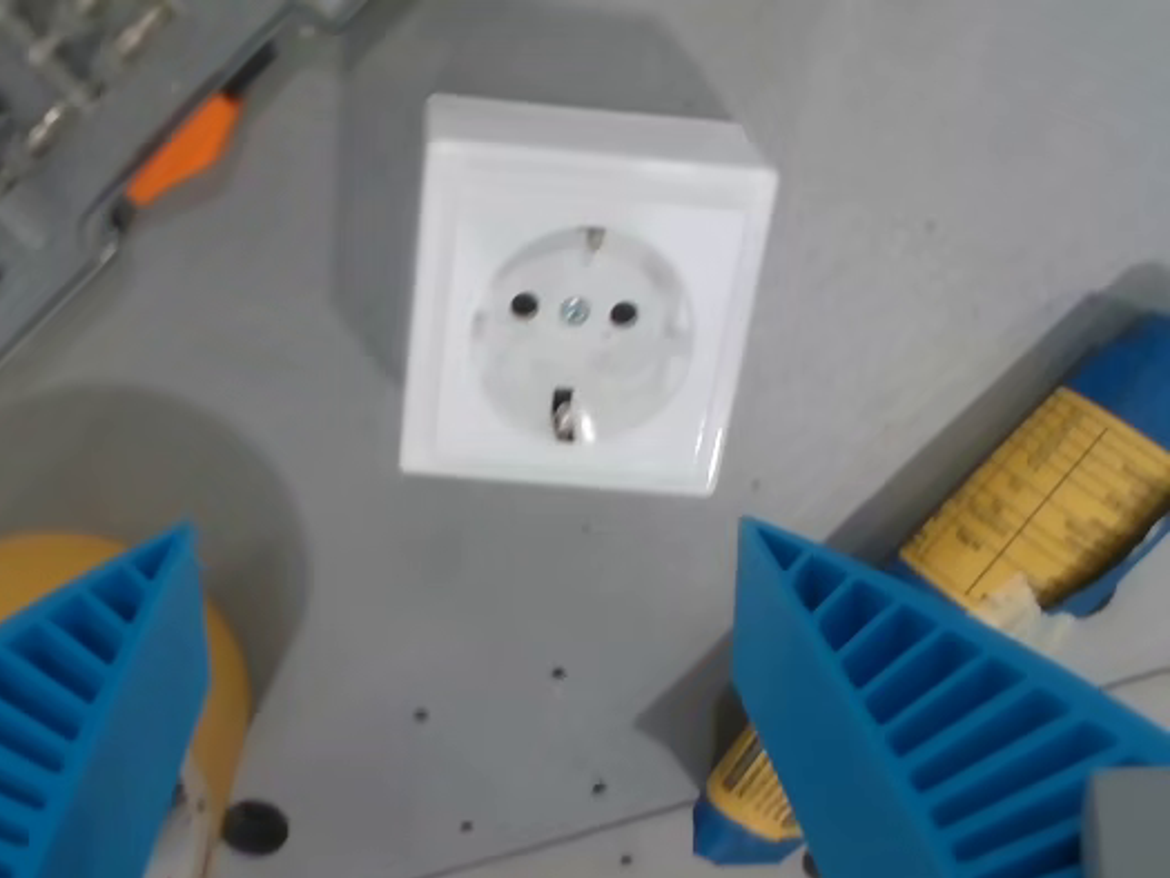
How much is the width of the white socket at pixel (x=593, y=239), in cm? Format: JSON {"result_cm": 6.1}
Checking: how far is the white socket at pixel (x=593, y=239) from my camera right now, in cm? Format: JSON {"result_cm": 23.8}
